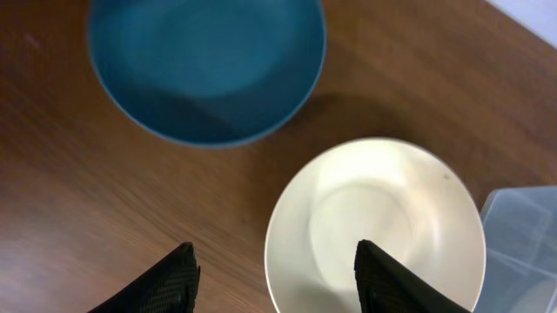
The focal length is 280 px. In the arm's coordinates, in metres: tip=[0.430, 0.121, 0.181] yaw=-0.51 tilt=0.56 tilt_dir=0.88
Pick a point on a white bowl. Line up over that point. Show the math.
White bowl: pixel (376, 191)
Going straight down, the gripper lands at: (257, 207)
Gap right in the picture ≈ 0.126 m
Gap up in the picture ≈ 0.017 m
Picture right, in the arm's axes = (cos(yaw), sin(yaw)) = (cos(-0.51), sin(-0.51)) = (0.873, -0.488)
Picture up, in the arm's axes = (-sin(yaw), cos(yaw)) = (0.488, 0.873)
Move = gap right * picture right + gap up * picture up = 0.126 * (0.873, -0.488) + 0.017 * (0.488, 0.873) = (0.118, -0.047) m
Target = tip + move = (0.430, 0.121) + (0.118, -0.047) = (0.548, 0.074) m
Distance to move = sqrt(0.118^2 + (-0.047)^2) = 0.127 m
Lined up already (within 0.02 m)? 0.127 >= 0.02, so no
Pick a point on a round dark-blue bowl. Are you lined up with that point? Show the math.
Round dark-blue bowl: pixel (207, 64)
Going straight down, the gripper lands at: (257, 207)
Gap right in the picture ≈ -0.053 m
Gap up in the picture ≈ 0.146 m
Picture right, in the arm's axes = (cos(yaw), sin(yaw)) = (cos(-0.51), sin(-0.51)) = (0.873, -0.488)
Picture up, in the arm's axes = (-sin(yaw), cos(yaw)) = (0.488, 0.873)
Move = gap right * picture right + gap up * picture up = -0.053 * (0.873, -0.488) + 0.146 * (0.488, 0.873) = (0.025, 0.153) m
Target = tip + move = (0.430, 0.121) + (0.025, 0.153) = (0.455, 0.274) m
Distance to move = sqrt(0.025^2 + 0.153^2) = 0.155 m
Lined up (within 0.02 m)? 0.155 >= 0.02, so no
